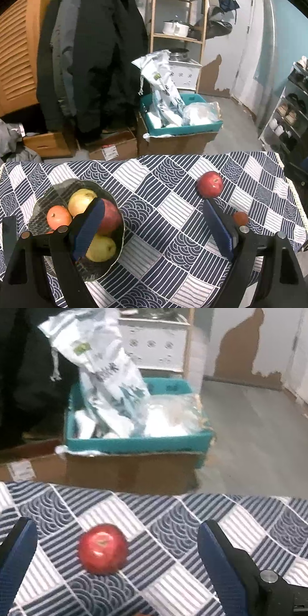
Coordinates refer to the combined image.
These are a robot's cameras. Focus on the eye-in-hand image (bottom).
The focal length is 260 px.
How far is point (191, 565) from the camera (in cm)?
34.8
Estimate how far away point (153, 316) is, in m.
0.78
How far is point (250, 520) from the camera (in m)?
0.38
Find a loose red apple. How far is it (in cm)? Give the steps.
Pixel: (103, 549)
Endpoints: (77, 549), (128, 549)
Apparent span = 128 - 77 = 51 px
True span ~ 6.6 cm
Depth = focal length * true span / apparent span = 260 * 6.6 / 51 = 33.6 cm
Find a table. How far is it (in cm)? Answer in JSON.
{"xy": [274, 520], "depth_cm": 37.9}
